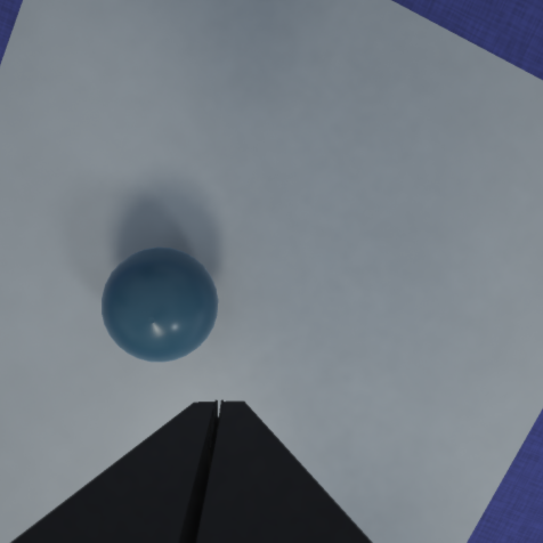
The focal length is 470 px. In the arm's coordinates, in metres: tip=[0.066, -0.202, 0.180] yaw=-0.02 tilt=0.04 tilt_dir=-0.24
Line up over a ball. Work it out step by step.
Ball: at (160, 305)
Going straight down, the gripper lands at: (226, 298)
Error right in the picture ≈ -0.033 m
Error up in the picture ≈ 0.013 m
Picture right, in the arm's axes = (cos(yaw), sin(yaw)) = (cos(-0.02), sin(-0.02)) = (1.000, -0.020)
Picture up, in the arm's axes = (-sin(yaw), cos(yaw)) = (0.020, 1.000)
Move = error right · picture right + error up · picture up = -0.033 · (1.000, -0.020) + 0.013 · (0.020, 1.000) = (-0.033, 0.014) m
New position = tip + move = (0.066, -0.202) + (-0.033, 0.014) = (0.033, -0.188) m
Distance to move = √((-0.033)² + 0.014²) = 0.036 m
Lined up already (within 0.02 m)? 0.036 ≥ 0.02, so no
